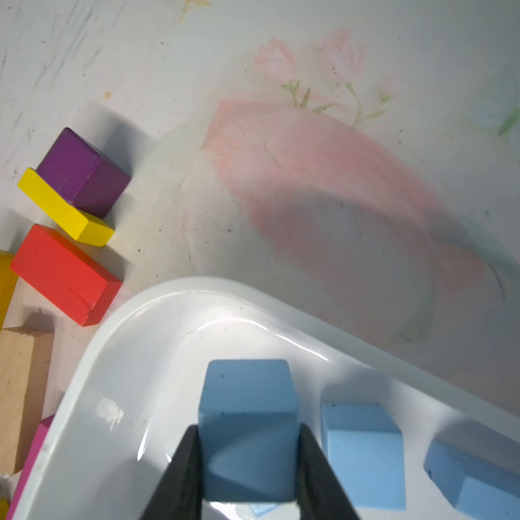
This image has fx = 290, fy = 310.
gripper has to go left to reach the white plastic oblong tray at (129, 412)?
yes
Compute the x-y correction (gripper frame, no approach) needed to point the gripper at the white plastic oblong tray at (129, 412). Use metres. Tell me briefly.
Shift 0.060 meters left and 0.044 meters down.
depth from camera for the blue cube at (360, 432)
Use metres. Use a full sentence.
From the lens, the blue cube at (360, 432) is about 0.122 meters away.
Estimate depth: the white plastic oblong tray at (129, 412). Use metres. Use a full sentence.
The camera sees the white plastic oblong tray at (129, 412) at a depth of 0.154 meters.
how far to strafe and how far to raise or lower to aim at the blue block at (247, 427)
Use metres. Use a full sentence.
To center the blue block at (247, 427) on the tool axis, the gripper moves 0.001 meters right and 0.012 meters up.
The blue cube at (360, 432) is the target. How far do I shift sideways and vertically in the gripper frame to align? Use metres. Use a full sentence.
It's 0.048 meters right and 0.023 meters down in the gripper's frame.
